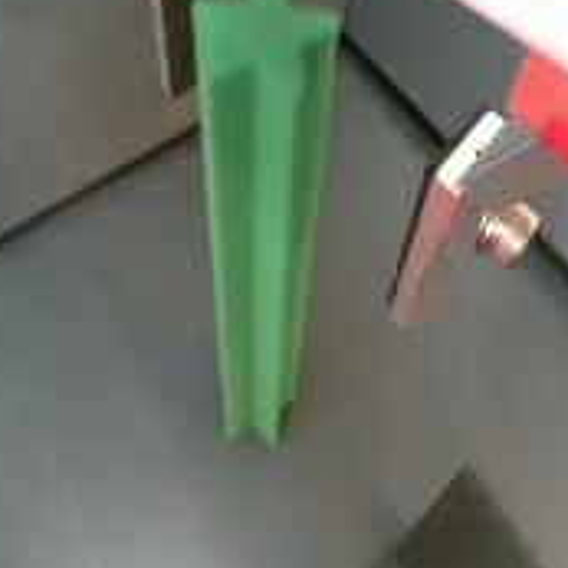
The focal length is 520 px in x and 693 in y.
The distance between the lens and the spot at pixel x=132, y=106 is 290 mm.
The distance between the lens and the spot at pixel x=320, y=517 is 220 mm.
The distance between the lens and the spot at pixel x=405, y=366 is 254 mm.
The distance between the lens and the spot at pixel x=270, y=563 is 211 mm.
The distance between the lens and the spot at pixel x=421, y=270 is 121 mm.
